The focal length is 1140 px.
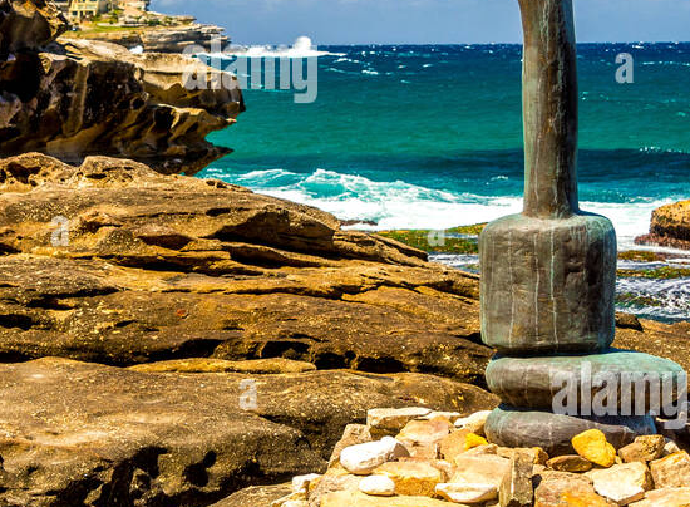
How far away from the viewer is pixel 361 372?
9.31 meters

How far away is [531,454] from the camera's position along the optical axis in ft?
22.9

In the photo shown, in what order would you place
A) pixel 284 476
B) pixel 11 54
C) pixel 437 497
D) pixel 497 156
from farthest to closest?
pixel 497 156, pixel 11 54, pixel 284 476, pixel 437 497

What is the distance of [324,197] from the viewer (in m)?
45.7

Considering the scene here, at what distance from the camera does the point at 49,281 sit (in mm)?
9448

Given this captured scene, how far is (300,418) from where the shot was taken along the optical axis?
8.19 metres

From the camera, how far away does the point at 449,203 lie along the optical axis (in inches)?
1713

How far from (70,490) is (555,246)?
3270mm

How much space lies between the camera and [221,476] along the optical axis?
739 cm

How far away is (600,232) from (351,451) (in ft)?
6.78

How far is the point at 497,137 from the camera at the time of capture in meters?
74.8

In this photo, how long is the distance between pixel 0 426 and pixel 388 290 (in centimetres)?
426

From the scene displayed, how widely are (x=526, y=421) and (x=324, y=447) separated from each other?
5.07 ft

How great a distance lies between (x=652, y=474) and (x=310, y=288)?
4141 mm

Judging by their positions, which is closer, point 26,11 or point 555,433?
point 555,433

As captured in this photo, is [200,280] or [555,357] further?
[200,280]

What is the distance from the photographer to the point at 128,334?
29.9 feet

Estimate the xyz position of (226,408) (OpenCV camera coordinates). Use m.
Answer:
(-0.84, 1.08, 8.16)

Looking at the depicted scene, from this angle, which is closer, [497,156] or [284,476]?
[284,476]

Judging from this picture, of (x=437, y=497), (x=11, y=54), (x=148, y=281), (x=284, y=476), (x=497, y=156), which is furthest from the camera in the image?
(x=497, y=156)

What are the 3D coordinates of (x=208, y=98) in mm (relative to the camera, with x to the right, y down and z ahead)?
(-4230, -4801, 34986)

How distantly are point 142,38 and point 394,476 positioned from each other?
54330 mm

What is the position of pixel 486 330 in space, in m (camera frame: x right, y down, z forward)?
(0.90, 0.48, 7.54)
